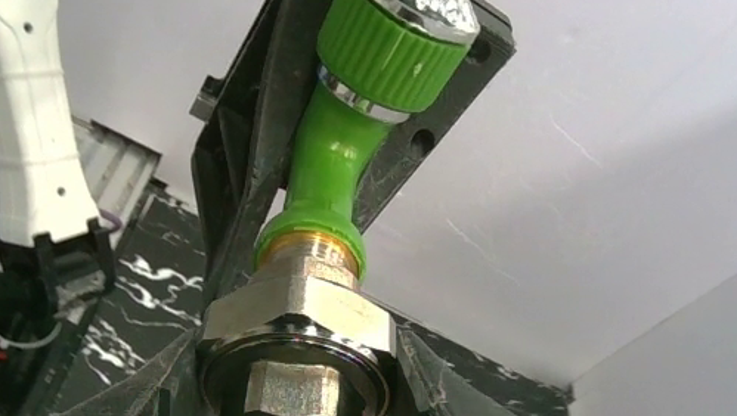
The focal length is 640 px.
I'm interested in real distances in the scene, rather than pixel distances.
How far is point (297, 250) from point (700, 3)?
2.198ft

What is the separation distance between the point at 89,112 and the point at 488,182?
0.509 m

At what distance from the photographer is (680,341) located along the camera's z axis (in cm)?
91.1

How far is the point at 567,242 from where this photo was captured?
875mm

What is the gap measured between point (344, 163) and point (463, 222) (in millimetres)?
700

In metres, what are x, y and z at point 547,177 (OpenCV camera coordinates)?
(0.220, -0.036, 0.814)

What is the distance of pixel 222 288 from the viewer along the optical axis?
0.641 ft

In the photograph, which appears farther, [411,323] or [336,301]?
[411,323]

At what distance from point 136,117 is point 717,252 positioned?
0.774m

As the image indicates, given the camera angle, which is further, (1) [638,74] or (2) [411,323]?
(2) [411,323]

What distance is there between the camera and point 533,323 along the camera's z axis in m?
0.976

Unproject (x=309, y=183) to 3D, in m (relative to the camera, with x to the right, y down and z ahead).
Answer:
(-0.016, -0.006, 0.173)

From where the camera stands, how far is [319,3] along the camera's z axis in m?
0.191

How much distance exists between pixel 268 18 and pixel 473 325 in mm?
823

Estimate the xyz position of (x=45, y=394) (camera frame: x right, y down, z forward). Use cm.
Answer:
(-29.2, 16.8, 54.5)

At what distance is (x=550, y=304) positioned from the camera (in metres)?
0.947

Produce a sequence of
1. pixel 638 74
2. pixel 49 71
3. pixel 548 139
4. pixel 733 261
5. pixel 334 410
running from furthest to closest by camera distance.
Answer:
pixel 733 261 > pixel 548 139 > pixel 638 74 > pixel 49 71 > pixel 334 410

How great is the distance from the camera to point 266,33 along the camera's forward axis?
0.706 ft

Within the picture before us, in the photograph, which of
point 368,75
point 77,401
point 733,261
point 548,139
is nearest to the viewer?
point 368,75

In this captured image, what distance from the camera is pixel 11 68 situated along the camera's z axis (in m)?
0.444

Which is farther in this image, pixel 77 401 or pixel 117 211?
pixel 117 211

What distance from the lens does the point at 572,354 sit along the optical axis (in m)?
1.011

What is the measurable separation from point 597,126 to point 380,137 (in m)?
0.643
